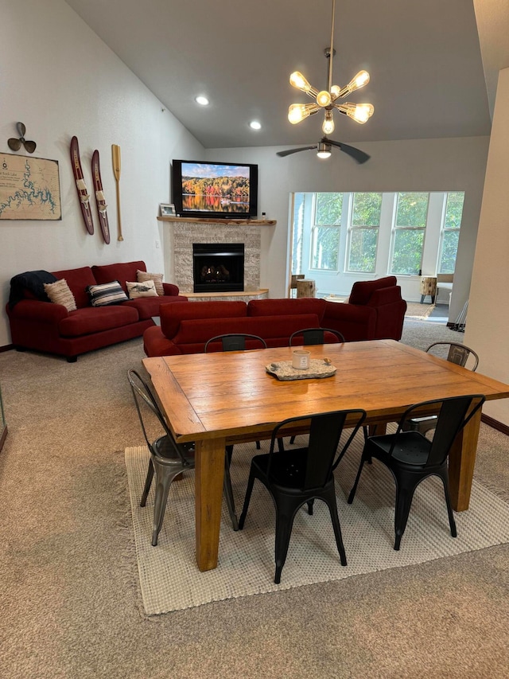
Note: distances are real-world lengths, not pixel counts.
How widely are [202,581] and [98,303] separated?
14.6ft

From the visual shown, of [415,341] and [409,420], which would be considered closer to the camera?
[409,420]

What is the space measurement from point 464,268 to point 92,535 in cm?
676

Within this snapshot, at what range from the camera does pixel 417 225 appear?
9.66 m

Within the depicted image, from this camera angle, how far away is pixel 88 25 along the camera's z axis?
18.9 ft

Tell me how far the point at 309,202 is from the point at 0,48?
23.7 ft

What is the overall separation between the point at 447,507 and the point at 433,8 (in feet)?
15.2

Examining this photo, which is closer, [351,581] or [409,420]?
[351,581]

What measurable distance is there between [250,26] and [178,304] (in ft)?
12.0

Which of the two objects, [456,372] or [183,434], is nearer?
[183,434]

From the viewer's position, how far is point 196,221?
811cm

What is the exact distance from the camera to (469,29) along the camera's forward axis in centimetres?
453

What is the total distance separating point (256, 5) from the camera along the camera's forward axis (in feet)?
15.7

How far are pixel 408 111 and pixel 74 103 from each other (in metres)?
4.55

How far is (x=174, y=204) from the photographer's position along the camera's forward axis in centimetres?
813

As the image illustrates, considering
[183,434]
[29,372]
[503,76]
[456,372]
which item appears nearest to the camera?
[183,434]

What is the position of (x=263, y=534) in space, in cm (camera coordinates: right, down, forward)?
(5, 100, 229)

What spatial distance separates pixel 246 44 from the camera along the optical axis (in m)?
5.50

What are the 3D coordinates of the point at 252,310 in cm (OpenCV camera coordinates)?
(-2, -25, 387)

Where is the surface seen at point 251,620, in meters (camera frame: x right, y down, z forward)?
(-0.01, 1.13, 1.80)

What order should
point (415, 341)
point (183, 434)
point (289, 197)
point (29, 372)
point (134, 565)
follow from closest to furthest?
point (183, 434)
point (134, 565)
point (29, 372)
point (415, 341)
point (289, 197)

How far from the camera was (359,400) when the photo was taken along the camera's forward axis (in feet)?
6.95

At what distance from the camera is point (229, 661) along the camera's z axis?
162 centimetres
